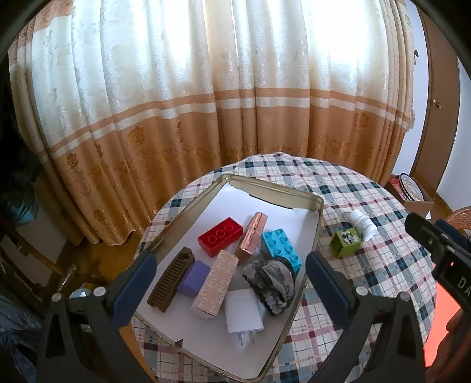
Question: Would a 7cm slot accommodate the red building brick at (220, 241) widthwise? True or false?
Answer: True.

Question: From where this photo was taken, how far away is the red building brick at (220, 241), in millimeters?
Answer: 259

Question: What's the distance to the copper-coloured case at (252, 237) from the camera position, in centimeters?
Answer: 22.8

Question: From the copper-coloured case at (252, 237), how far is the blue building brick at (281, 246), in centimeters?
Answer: 4.0

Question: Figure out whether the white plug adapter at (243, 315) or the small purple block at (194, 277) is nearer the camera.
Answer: white plug adapter

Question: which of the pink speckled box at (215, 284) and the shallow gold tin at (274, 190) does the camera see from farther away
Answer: shallow gold tin

